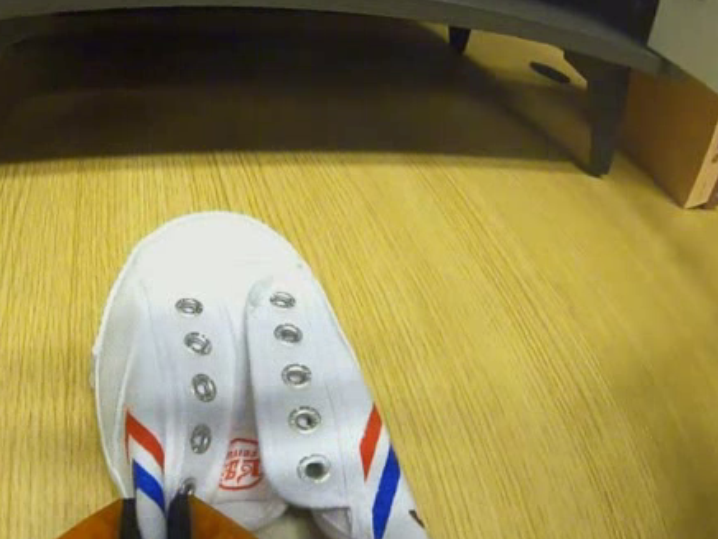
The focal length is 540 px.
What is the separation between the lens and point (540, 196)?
357 millimetres

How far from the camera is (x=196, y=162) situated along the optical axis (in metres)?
0.286

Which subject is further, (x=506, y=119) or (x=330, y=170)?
(x=506, y=119)

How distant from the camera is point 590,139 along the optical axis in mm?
464

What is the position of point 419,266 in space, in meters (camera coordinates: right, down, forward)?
(0.031, -0.002, 0.272)

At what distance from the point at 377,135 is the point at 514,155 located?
0.114 m

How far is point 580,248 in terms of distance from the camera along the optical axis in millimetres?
330

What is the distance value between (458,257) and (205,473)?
192 millimetres

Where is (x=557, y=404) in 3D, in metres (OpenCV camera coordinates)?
(0.101, 0.069, 0.237)

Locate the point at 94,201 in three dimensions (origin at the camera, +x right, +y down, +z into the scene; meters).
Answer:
(-0.134, -0.041, 0.243)

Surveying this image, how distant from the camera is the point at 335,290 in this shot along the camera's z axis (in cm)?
24.5

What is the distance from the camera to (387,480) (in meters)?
0.139

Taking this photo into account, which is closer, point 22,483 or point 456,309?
point 22,483

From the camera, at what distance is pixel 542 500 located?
0.649 ft

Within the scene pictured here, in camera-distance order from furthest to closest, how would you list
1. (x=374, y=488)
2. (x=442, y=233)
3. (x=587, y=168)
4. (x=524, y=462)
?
(x=587, y=168), (x=442, y=233), (x=524, y=462), (x=374, y=488)

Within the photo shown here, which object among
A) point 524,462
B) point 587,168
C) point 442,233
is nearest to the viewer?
point 524,462

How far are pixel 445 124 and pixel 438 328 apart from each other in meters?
0.213

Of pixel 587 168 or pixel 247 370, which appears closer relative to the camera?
pixel 247 370

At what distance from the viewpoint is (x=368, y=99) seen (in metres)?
0.391

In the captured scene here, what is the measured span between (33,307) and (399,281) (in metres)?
0.171

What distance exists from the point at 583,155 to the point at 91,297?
1.356ft

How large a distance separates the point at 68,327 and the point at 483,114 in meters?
0.373

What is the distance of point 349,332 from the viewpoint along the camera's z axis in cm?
23.0
